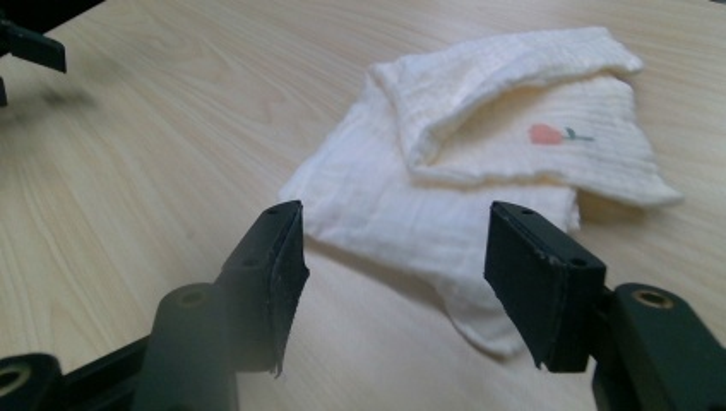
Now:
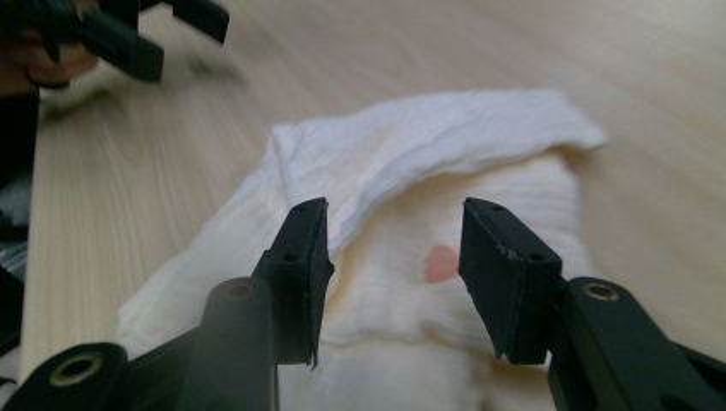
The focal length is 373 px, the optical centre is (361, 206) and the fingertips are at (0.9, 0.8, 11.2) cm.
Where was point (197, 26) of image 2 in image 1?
[36, 61]
